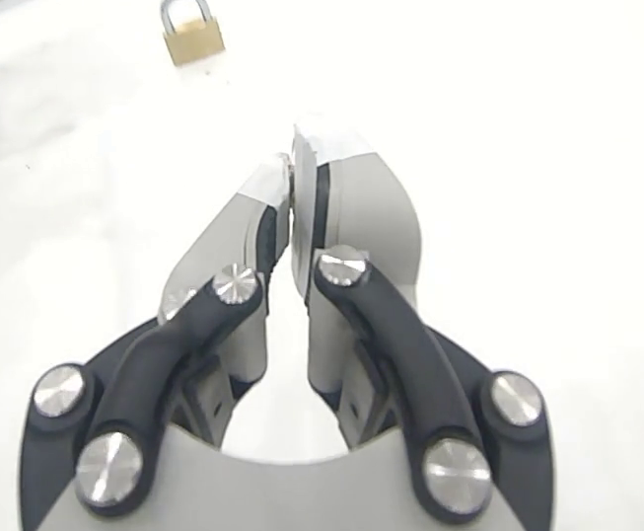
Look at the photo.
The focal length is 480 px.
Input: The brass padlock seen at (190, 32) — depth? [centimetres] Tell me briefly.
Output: Somewhere near 32.9 cm.
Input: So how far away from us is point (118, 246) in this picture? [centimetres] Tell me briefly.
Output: 28.8 cm from the camera.
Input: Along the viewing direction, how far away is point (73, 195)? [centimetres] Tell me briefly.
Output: Approximately 30.5 cm.
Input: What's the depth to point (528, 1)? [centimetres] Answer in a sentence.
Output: I'd estimate 36.5 cm.
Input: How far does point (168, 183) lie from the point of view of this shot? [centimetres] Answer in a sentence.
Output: Its depth is about 30.5 cm.
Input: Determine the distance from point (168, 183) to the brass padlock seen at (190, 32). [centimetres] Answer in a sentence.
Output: The distance is about 12.8 cm.
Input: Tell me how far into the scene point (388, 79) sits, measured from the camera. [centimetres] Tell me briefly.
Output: Close to 33.6 cm.
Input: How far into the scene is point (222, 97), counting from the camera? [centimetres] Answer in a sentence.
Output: I'd estimate 33.4 cm.
